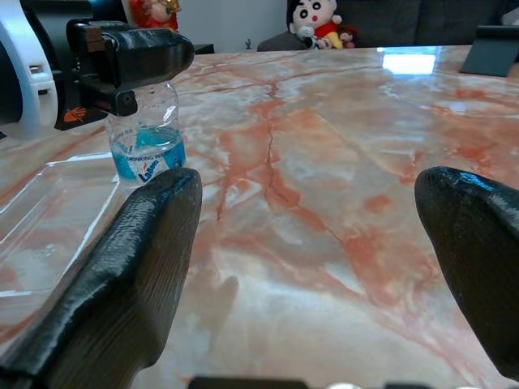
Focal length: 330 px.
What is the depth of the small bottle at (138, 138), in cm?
22.6
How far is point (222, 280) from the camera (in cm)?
20.8
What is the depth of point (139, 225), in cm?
6.4
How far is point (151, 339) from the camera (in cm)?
6.8
